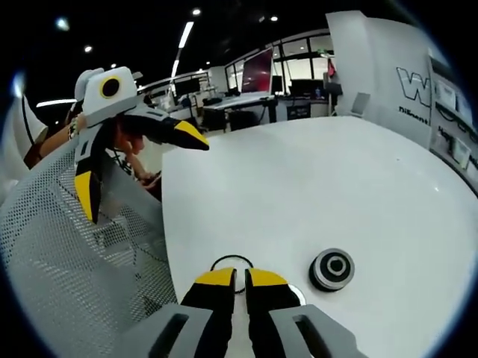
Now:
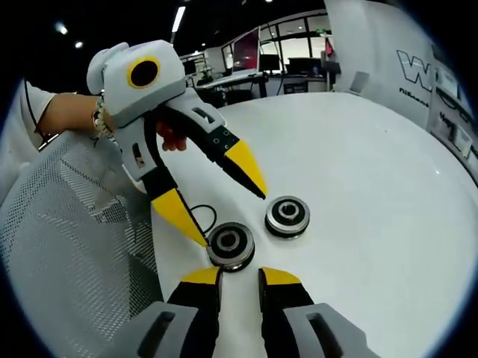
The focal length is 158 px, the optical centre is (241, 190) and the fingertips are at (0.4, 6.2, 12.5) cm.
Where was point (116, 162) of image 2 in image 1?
[117, 183]
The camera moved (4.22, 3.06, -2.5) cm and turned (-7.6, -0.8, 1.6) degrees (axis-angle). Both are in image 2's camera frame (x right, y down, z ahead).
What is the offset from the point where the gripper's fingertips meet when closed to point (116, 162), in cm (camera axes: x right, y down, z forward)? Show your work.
Same point in image 1: (117, 183)
Lens distortion: too large to triangulate
Estimated depth ~ 20.0 cm
Right of the camera ~ -20.6 cm
Down from the camera ~ -4.5 cm
Offset = (right, down, depth) - fingertips = (-20.6, -4.5, 20.0) - (0.4, 6.2, 12.5) = (-21.0, -10.7, 7.5) cm
Between the fingers? no
